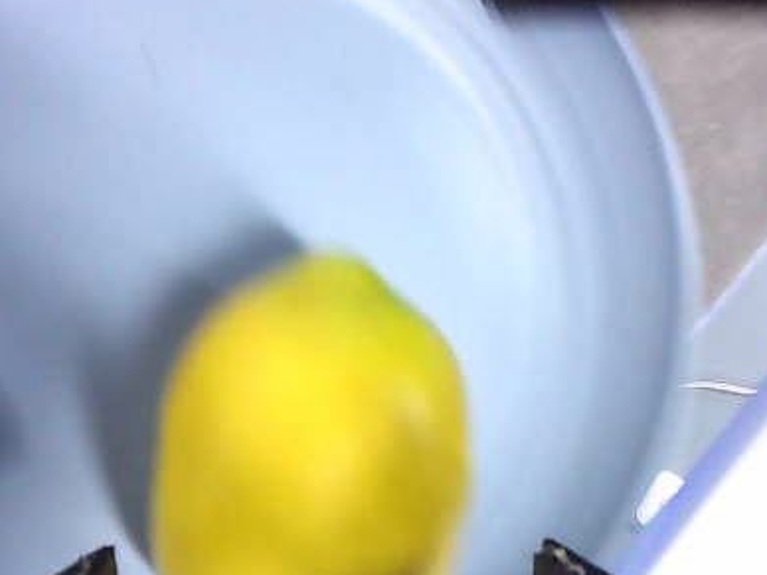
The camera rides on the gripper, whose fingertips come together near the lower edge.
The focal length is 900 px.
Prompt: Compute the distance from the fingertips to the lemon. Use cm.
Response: 6.0 cm

